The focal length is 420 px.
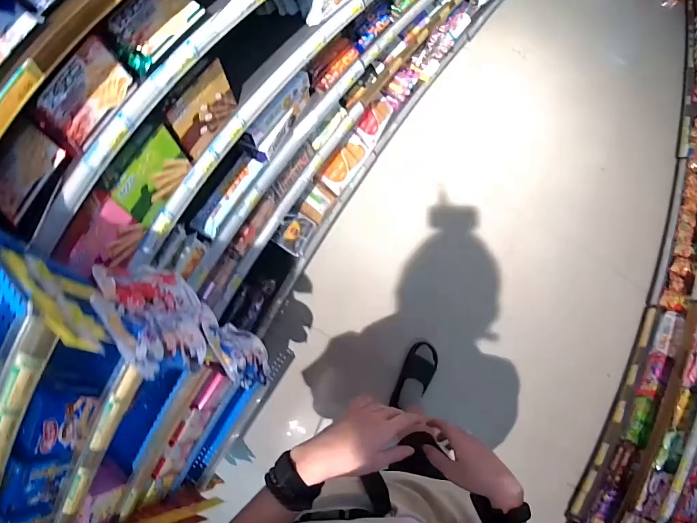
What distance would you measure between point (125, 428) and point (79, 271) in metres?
0.30

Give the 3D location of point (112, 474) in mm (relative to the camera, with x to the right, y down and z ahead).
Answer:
(-487, 393, 660)

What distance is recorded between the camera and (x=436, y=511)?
490 millimetres

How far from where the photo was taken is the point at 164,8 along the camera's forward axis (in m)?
0.53

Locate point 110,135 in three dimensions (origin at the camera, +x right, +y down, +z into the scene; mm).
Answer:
(-356, -192, 533)

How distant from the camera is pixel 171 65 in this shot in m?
0.57

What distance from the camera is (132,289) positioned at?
0.57 meters

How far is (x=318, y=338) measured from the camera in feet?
4.98

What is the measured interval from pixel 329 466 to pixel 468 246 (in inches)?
50.42

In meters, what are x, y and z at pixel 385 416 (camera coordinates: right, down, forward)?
(0.042, 0.187, 0.485)

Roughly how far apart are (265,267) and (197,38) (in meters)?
0.91

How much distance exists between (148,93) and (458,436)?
66.6 cm

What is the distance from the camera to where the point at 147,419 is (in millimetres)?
692

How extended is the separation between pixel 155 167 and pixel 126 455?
1.729 feet

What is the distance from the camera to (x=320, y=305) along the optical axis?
1.55m

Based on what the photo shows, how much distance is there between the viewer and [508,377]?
1.43 metres

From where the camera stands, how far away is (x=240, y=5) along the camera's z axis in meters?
0.61
